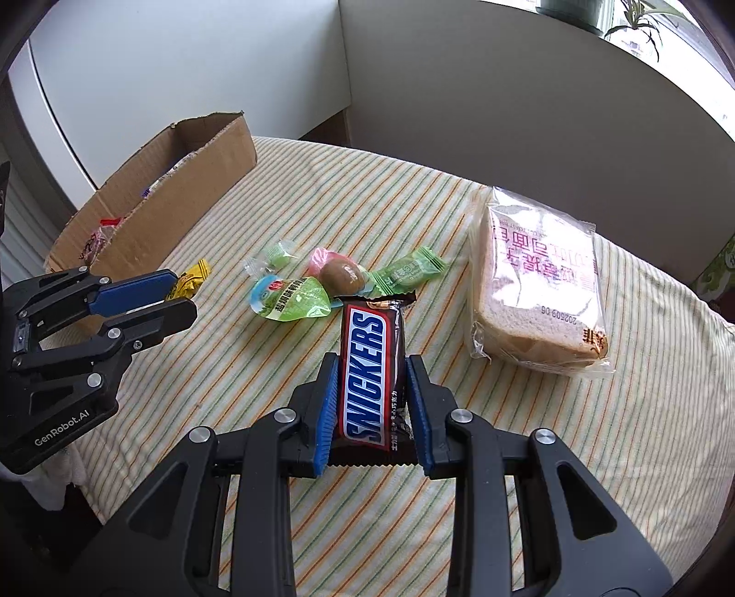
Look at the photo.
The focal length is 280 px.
Length of the straight line joining pixel (172,121) and the pale green sweet near (275,254), in millimetres? Roughly is fine.
348
is the green candy near (407,271) nearer to camera compared to pixel (317,396)
Write 1 for yes and 0 for no.
0
How much greater is the camera distance to the pale green sweet near (275,254) than to pixel (534,407), in millimetres? Roughly is fine.
56
Could you estimate how far the kiwi jelly near (342,275) is from the camera, in millimetres? Roughly is fine.
169
